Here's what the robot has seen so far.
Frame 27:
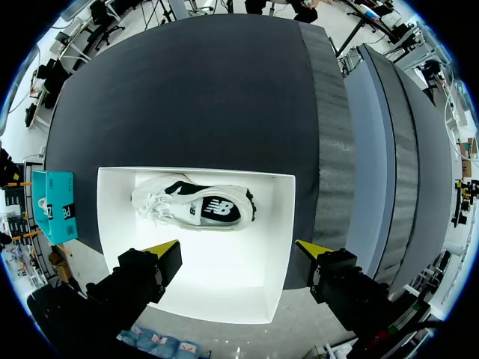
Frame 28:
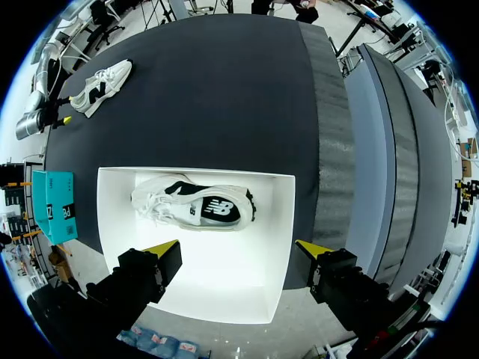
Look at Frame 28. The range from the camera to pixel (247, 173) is 226 mm.
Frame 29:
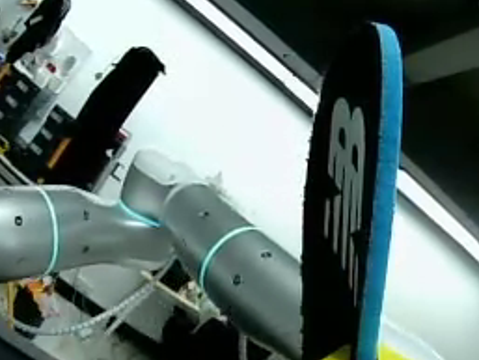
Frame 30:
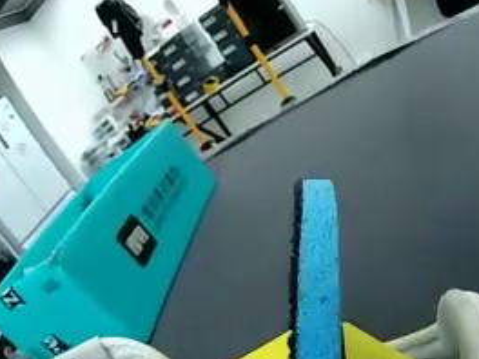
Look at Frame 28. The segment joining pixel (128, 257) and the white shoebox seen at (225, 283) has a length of 377 mm.
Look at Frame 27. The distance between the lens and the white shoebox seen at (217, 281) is 367 mm.
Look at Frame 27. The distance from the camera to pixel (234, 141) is 363 mm.
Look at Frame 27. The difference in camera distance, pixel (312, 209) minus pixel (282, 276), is 130 mm.
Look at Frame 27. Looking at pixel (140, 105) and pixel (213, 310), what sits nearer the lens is pixel (213, 310).
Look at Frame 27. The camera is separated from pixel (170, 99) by 366 mm.
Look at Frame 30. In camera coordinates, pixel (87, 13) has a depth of 3191 mm.
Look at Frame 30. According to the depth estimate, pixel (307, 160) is 572 mm from the camera.
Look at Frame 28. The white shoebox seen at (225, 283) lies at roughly 367 mm from the camera.
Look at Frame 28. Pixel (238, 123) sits 362 mm from the camera.
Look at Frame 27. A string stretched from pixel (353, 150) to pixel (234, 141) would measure 338 mm.
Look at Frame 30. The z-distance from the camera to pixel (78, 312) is 412 mm.
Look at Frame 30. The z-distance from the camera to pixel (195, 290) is 465 mm.
